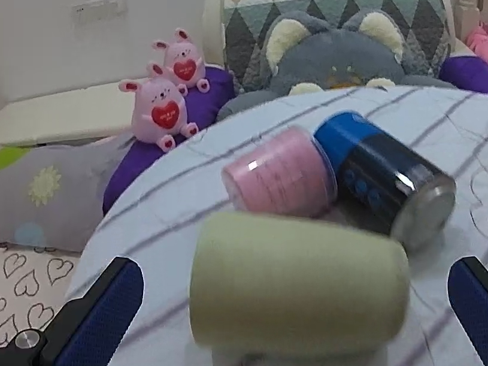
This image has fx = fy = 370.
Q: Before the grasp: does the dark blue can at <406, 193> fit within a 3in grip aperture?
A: Yes.
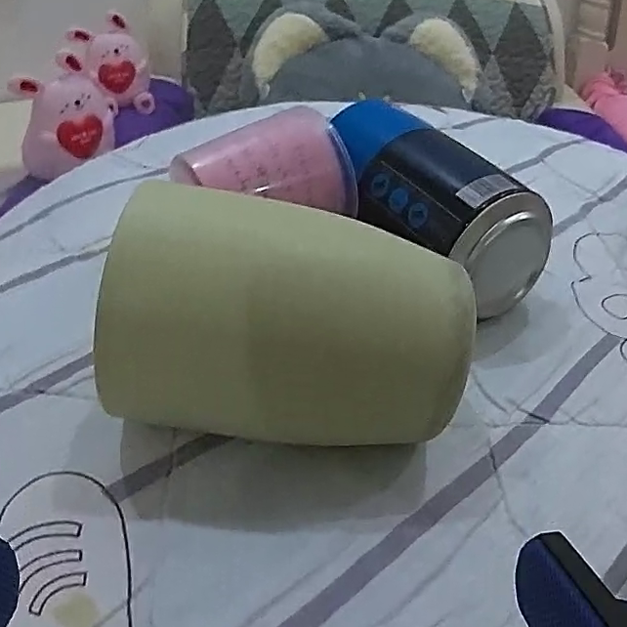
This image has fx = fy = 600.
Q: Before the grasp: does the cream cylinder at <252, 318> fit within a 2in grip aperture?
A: No.
